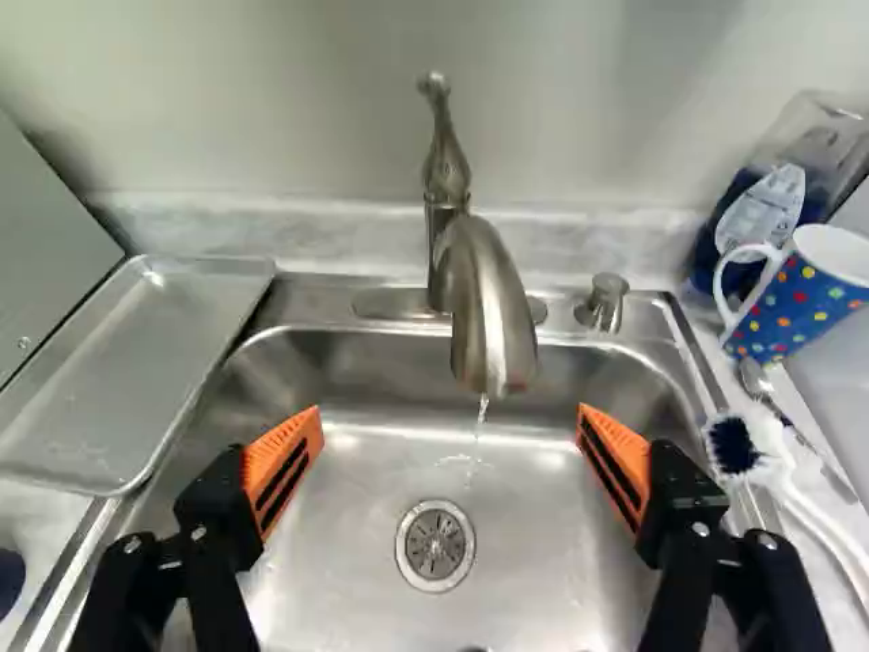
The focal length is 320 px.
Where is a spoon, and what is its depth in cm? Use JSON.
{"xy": [755, 381], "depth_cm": 35.0}
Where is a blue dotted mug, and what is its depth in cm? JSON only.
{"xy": [797, 303], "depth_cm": 30.7}
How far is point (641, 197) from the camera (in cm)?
41.4
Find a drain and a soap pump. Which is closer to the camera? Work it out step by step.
Drain: pixel (436, 545), depth ≈ 46.1 cm
Soap pump: pixel (603, 303), depth ≈ 39.9 cm
Comparison: 39.9 < 46.1
Closer: soap pump
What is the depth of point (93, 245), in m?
0.42
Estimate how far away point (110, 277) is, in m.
0.45
